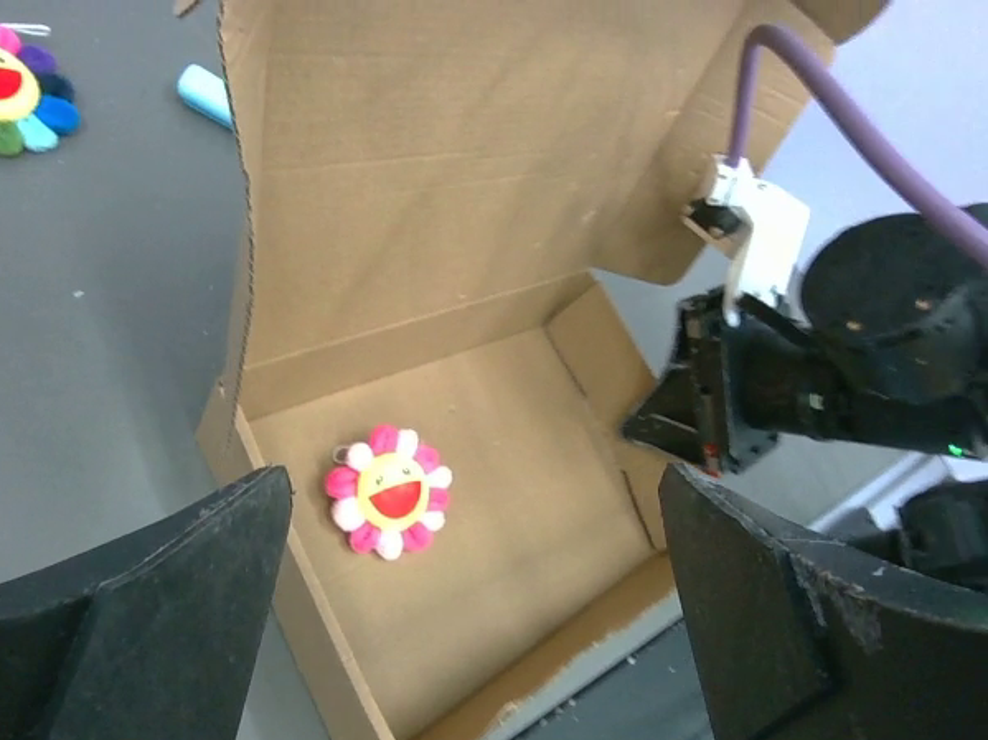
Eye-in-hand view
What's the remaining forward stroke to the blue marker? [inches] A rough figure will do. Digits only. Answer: 12
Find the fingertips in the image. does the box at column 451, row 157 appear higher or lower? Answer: higher
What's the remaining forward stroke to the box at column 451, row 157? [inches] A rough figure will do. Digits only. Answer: 6
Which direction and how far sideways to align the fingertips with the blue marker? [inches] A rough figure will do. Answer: 6 left
